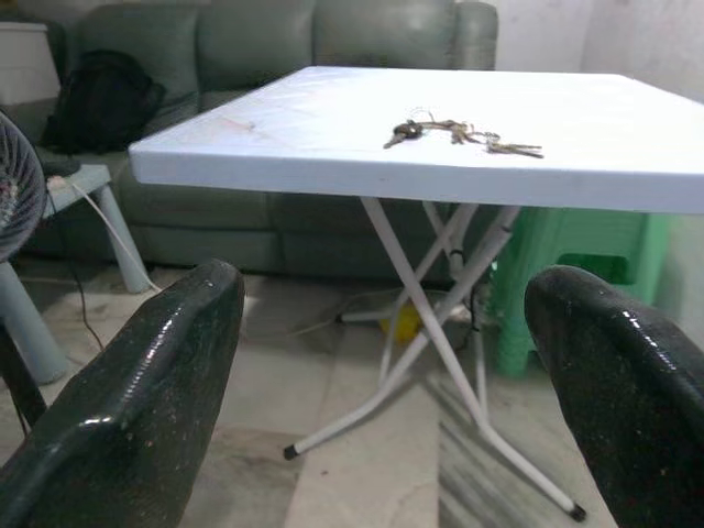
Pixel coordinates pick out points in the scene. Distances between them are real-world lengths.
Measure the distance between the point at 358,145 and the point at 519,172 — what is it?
6.79 inches

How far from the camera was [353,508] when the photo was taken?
0.861 metres

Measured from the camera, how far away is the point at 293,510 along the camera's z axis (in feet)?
2.820

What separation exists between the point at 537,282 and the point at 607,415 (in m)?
0.033

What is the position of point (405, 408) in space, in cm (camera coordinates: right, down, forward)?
(12.0, 35.7, 106.7)

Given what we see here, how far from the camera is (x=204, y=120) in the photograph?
2.063 ft

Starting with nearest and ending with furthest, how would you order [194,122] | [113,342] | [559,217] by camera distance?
[113,342], [194,122], [559,217]

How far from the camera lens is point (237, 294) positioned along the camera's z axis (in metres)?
0.094

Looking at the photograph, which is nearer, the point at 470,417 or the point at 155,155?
the point at 155,155

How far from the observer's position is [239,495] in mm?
888

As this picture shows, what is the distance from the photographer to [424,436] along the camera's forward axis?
997 millimetres

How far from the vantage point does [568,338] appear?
8.4 cm

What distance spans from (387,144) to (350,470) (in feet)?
2.337

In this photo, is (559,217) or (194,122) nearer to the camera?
(194,122)

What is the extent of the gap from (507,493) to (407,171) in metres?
0.731

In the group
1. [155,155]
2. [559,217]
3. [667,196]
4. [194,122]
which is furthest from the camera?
[559,217]

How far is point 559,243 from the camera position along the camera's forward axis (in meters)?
0.983

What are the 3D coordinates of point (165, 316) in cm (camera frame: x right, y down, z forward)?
(-3.0, 0.9, 7.1)

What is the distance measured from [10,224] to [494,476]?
3.114 feet

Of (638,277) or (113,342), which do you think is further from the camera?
(638,277)

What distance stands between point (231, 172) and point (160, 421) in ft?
1.574

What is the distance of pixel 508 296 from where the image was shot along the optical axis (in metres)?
1.101

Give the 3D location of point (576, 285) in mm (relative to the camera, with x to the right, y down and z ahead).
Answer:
(42, 5, 86)
